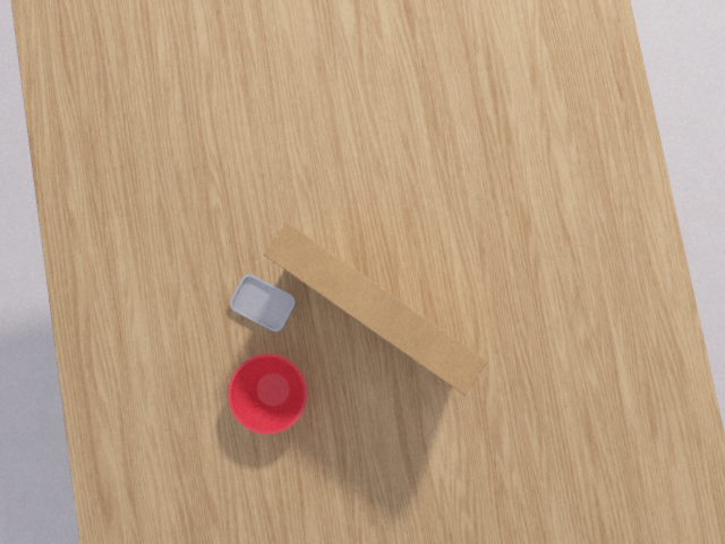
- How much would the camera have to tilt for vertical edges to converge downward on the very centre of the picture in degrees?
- roughly 5°
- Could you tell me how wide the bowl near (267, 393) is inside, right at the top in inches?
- roughly 3.4 inches
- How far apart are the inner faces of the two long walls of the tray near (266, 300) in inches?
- roughly 1.7 inches
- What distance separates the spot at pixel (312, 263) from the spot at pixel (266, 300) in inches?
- roughly 6.7 inches
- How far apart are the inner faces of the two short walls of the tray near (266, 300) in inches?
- roughly 2.6 inches
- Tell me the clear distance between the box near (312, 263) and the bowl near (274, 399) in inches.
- roughly 3.3 inches
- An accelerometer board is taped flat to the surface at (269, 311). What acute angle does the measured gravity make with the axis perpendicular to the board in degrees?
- roughly 0°
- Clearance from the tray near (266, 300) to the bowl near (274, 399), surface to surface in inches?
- roughly 1.4 inches
